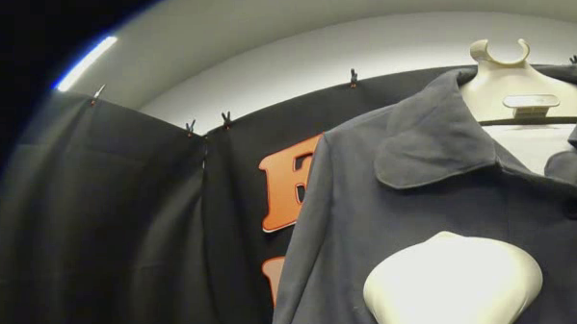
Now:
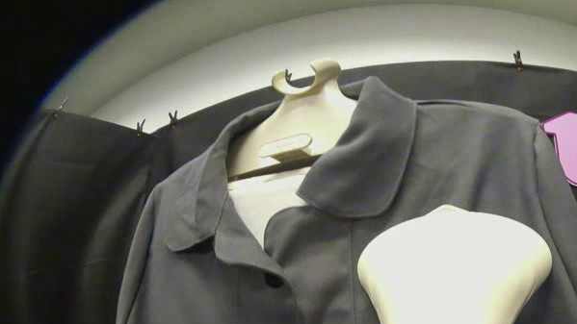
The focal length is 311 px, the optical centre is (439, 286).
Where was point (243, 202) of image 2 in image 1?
[514, 151]
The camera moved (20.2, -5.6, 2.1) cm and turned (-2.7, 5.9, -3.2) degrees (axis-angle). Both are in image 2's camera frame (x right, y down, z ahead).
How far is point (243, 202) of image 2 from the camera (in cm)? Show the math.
Match in image 1: (514, 151)
Lens distortion: too large to triangulate
Depth by eye ≈ 20.3 cm
